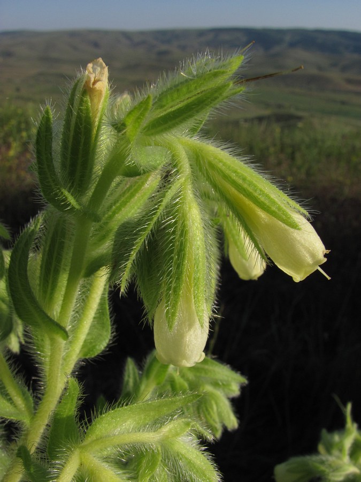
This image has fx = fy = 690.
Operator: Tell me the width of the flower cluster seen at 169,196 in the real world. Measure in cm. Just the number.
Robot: 3.5
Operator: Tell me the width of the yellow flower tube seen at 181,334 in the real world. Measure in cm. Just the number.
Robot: 0.7
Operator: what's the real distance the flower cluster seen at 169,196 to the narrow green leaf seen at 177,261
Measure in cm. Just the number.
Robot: 0.9
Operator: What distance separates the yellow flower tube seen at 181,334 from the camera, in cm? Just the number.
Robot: 9.3
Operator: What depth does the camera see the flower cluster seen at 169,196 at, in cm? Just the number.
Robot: 9.5
